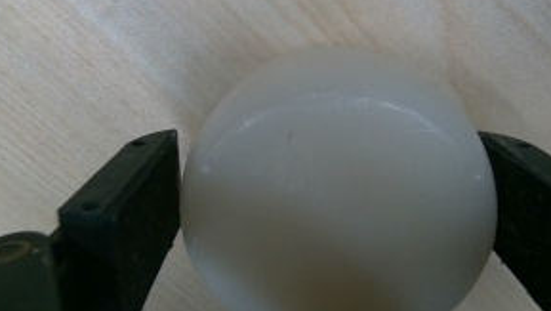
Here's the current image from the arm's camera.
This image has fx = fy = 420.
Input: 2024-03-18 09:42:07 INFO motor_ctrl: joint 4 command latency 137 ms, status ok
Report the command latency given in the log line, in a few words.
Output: 137 ms
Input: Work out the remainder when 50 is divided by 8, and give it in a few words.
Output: 2
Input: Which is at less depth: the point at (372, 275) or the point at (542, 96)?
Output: the point at (372, 275)
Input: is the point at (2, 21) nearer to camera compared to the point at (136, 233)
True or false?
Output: false
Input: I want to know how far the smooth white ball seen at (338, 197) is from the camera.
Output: around 0.074 metres
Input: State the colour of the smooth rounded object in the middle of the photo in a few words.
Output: Off-white
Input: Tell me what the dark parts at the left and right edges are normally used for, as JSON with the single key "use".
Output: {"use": "gripping and holding objects"}
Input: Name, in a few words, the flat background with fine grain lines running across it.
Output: A wooden surface
